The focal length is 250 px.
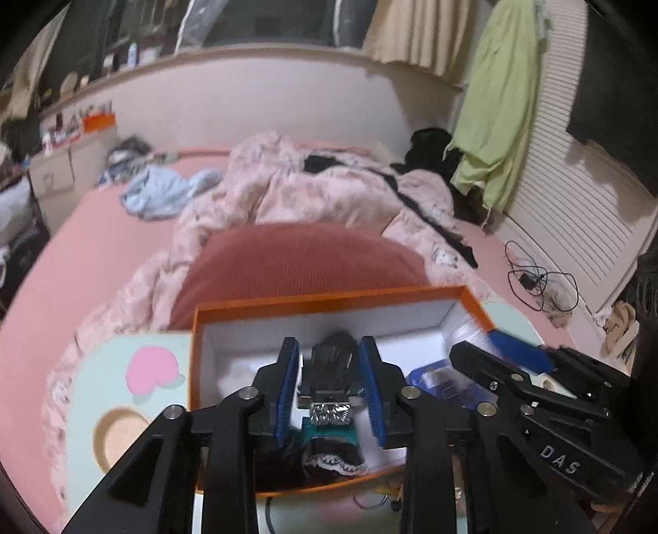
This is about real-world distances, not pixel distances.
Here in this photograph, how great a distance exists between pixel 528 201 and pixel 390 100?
2.542 feet

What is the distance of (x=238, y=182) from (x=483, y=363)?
540mm

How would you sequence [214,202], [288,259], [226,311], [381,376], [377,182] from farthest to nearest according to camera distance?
1. [377,182]
2. [214,202]
3. [288,259]
4. [226,311]
5. [381,376]

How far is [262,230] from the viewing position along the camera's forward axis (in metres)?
0.311

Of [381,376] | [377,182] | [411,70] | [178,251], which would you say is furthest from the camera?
[411,70]

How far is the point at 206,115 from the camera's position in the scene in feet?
2.965

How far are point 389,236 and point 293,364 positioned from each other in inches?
18.11

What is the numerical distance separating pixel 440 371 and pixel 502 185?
33.76 inches

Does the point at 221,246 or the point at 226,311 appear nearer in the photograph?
the point at 226,311

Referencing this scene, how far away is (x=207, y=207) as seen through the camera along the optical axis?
45.4 cm

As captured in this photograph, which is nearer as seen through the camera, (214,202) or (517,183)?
(214,202)

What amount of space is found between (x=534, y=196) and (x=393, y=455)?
0.975 m

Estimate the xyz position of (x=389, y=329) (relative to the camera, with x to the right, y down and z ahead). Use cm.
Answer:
(5.5, 4.5, 22.5)

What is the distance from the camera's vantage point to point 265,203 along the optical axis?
20.45 inches

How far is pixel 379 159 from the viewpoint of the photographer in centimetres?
109.2

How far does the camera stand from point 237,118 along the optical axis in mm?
953

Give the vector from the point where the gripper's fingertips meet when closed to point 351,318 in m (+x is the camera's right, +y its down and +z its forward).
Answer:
(0.017, -0.004, 0.071)

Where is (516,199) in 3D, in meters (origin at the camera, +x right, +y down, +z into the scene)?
(0.731, -0.313, 0.760)

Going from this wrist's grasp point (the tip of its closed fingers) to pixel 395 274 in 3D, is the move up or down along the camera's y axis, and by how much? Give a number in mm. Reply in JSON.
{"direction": "up", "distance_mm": 41}

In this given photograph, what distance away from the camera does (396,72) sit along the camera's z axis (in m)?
0.870

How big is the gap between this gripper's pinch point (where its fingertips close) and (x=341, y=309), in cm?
6.5

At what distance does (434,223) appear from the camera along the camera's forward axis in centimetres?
68.3

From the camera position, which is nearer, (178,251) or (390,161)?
(178,251)

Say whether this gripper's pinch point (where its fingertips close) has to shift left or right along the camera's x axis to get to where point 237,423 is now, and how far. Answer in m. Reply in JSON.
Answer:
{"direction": "left", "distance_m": 0.026}

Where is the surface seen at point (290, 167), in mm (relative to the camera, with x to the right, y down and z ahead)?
(-130, -374, 784)

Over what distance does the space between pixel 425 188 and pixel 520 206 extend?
0.398m

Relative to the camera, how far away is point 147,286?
1.215 feet
